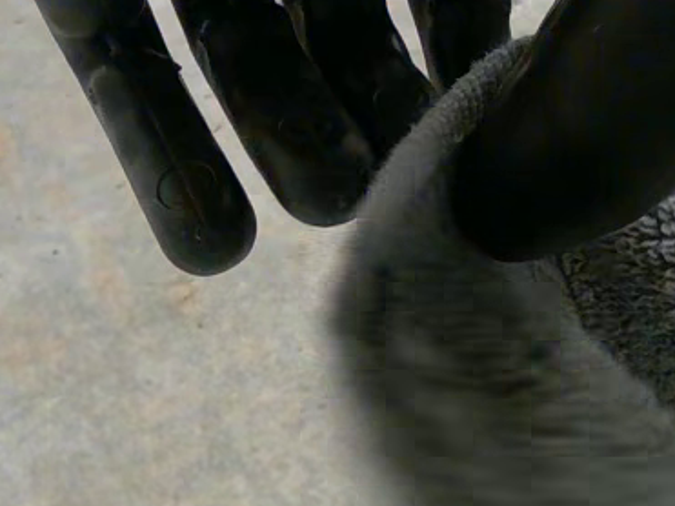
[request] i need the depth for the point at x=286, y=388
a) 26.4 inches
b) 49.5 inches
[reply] a
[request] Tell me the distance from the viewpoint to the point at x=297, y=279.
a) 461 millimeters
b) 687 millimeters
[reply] b
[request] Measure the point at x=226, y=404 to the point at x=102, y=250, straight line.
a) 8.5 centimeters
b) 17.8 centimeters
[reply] b
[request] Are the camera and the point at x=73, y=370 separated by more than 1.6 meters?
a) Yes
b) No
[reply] b
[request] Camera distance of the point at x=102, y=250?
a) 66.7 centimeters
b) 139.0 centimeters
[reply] a
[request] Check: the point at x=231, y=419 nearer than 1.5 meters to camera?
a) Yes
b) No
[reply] a
